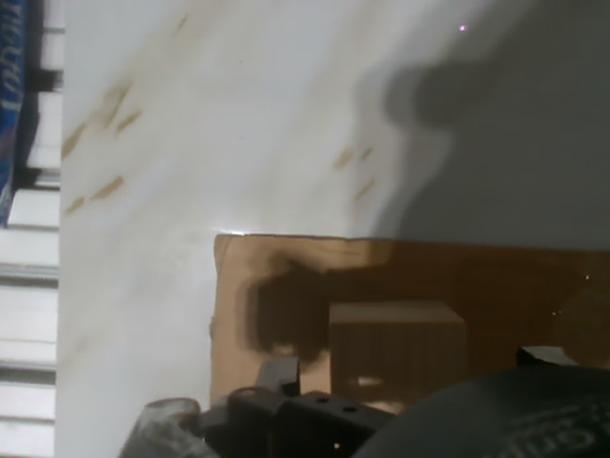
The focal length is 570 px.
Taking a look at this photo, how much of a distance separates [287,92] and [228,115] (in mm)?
29

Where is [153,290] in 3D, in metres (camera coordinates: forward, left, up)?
(0.265, 0.070, -0.028)

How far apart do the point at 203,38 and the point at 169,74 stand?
2.2cm

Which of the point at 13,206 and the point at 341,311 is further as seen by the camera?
the point at 13,206

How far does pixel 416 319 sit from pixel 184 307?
0.364 feet

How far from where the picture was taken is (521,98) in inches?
10.03

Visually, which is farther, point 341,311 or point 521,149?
point 521,149

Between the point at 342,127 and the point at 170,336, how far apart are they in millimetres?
124

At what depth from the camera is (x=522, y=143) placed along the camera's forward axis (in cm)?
25.5

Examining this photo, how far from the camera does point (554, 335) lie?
252mm

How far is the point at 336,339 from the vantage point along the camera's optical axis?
0.205 meters

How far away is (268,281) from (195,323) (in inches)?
1.57

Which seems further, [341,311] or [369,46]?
[369,46]

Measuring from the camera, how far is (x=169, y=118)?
10.33 inches

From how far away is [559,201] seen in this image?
25.5cm

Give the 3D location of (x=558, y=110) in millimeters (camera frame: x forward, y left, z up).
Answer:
(254, -111, 52)

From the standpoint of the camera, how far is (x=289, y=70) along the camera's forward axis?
0.259m

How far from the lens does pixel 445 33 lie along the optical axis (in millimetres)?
256

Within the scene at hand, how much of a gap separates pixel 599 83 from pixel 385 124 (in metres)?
0.094

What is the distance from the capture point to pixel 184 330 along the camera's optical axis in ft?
0.869

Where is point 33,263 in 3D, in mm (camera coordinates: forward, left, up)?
(268, 126, -16)
